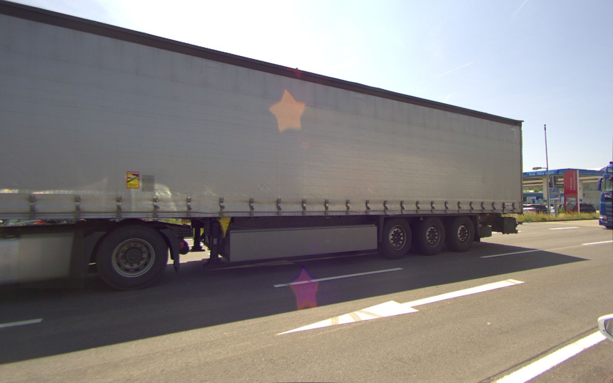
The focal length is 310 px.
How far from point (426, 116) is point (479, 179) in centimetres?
277

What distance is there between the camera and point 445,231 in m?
8.80

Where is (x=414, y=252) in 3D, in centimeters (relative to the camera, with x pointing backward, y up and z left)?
(-824, -148, -277)

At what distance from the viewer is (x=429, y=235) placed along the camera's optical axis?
8.39 m

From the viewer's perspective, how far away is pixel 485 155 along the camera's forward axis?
31.3 ft

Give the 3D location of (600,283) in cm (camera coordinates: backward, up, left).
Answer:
(-567, -155, -526)

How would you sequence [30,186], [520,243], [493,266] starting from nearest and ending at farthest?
[30,186] → [493,266] → [520,243]

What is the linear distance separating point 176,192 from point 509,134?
10.2 meters

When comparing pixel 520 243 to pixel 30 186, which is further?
pixel 520 243

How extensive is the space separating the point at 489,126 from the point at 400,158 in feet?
13.2

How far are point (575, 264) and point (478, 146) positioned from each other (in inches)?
148

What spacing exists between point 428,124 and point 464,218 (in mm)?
2921

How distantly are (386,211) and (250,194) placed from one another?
343cm

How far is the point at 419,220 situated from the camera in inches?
355

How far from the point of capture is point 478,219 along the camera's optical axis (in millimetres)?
9739

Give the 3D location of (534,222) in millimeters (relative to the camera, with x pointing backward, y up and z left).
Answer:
(-19452, -1686, -13948)

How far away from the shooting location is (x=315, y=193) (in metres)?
6.58

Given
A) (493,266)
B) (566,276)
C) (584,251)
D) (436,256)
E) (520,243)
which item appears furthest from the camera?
(520,243)

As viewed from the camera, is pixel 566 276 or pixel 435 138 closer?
pixel 566 276

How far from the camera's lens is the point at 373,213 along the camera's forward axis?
802 centimetres

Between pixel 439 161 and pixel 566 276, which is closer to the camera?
pixel 566 276

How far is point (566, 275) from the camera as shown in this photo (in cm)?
612

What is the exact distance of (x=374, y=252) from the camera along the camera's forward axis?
317 inches
